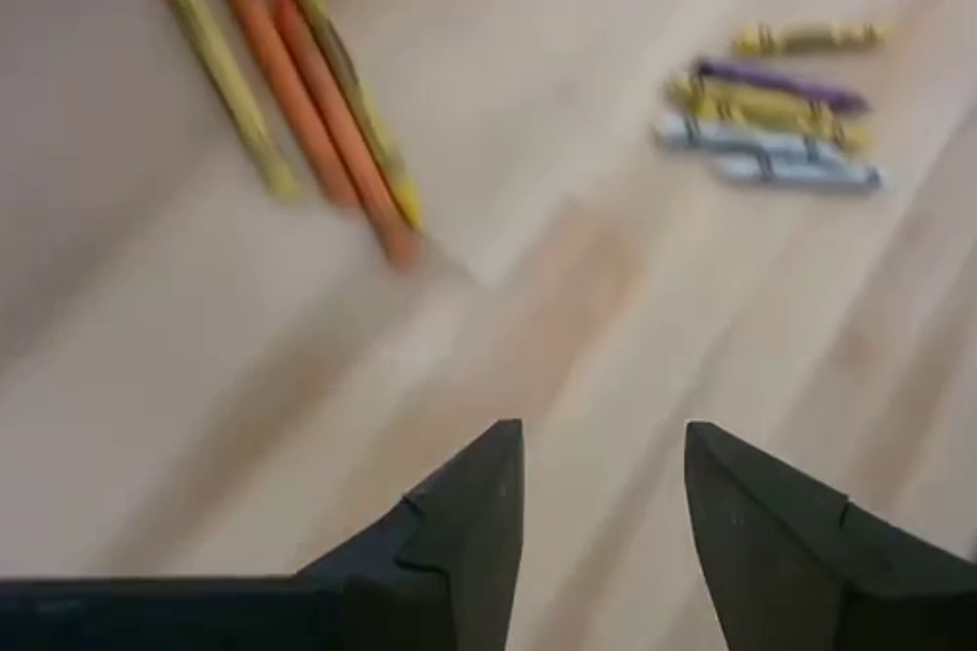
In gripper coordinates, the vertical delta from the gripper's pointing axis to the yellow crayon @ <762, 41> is 83 millimeters up.
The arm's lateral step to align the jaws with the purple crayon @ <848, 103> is 122 millimeters right.
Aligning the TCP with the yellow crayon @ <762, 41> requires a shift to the right.
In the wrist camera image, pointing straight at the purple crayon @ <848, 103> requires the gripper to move up.
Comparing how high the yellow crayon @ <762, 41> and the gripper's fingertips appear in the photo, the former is higher.
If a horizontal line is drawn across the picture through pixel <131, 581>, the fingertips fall above it.
